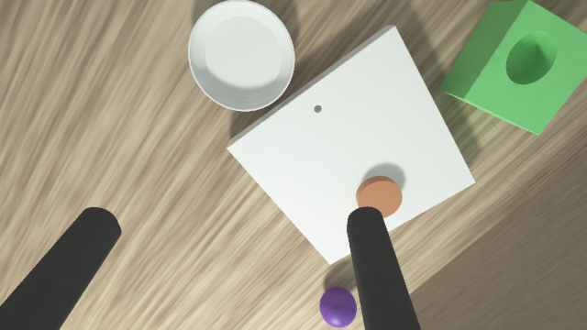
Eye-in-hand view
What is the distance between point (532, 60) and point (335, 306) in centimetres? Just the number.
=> 27.3
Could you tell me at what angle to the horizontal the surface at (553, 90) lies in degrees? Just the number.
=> 0
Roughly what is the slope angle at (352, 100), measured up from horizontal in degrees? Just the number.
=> 0
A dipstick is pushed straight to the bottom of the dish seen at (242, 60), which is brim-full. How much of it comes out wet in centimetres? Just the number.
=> 1.1
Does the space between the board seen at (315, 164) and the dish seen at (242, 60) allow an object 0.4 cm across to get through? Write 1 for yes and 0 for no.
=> 1
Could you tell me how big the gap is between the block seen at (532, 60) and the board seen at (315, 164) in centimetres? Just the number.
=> 1.2
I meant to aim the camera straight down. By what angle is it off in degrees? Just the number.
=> 25
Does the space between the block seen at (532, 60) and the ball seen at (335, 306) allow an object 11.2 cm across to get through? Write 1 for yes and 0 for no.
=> 1
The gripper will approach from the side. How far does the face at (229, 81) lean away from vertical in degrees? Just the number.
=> 90
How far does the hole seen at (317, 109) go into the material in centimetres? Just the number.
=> 0.5
